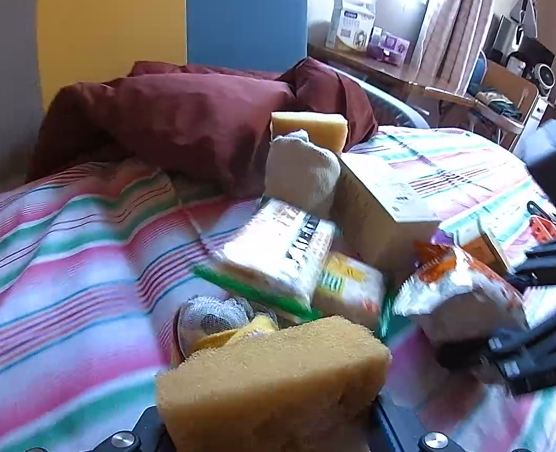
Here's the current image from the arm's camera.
Q: distance the striped cloth at <39, 262> and the spot at pixel <501, 97>
[A] 433.1 centimetres [B] 305.0 centimetres [C] 214.7 centimetres
A: [C] 214.7 centimetres
Q: The striped cloth at <39, 262> and the spot at pixel <146, 218>: which of them is farther from the lens?
[A] the spot at pixel <146, 218> [B] the striped cloth at <39, 262>
A: [A] the spot at pixel <146, 218>
Q: Which of these is closer to the viewer: the spot at pixel <477, 212> or the spot at pixel <501, 97>?
[A] the spot at pixel <501, 97> [B] the spot at pixel <477, 212>
A: [B] the spot at pixel <477, 212>
Q: Distance of the spot at pixel <161, 250> from the lens?
[A] 40.4 centimetres [B] 22.0 centimetres
A: [B] 22.0 centimetres
Q: depth from camera for the spot at pixel <145, 137>
[A] 26.6 centimetres [B] 39.1 centimetres [C] 18.1 centimetres [D] 12.3 centimetres
A: [A] 26.6 centimetres
Q: Which one is less deep in the scene, the spot at pixel <257, 107> or the spot at pixel <148, 229>?
[A] the spot at pixel <148, 229> [B] the spot at pixel <257, 107>
A: [A] the spot at pixel <148, 229>
